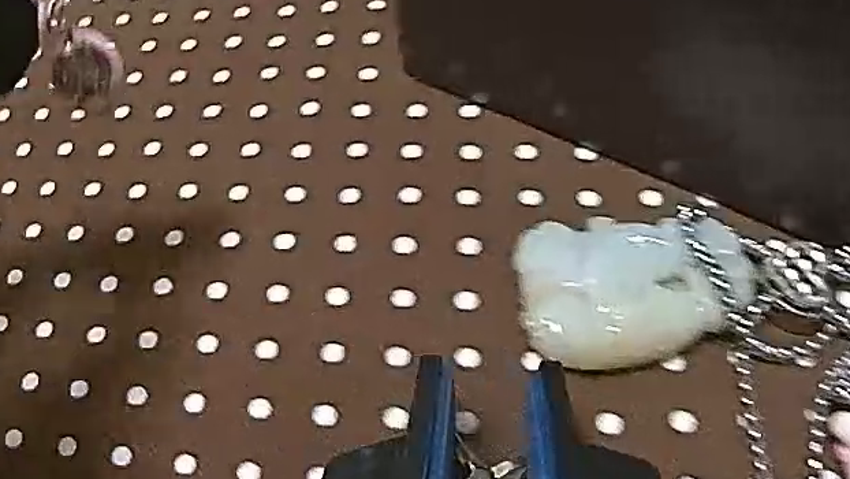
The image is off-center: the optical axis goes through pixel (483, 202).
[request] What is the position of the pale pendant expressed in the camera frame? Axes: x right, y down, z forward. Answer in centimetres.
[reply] 2.3, 2.0, 14.0
